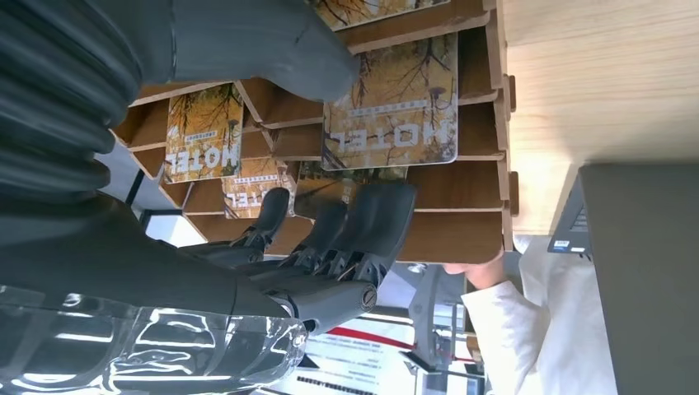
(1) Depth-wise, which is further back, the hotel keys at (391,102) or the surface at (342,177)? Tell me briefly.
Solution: That's the surface at (342,177).
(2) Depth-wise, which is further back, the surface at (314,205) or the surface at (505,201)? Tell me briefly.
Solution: That's the surface at (314,205).
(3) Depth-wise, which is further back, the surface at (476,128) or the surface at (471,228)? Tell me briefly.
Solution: That's the surface at (471,228).
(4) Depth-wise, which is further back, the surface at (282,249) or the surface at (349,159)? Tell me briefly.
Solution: That's the surface at (282,249).
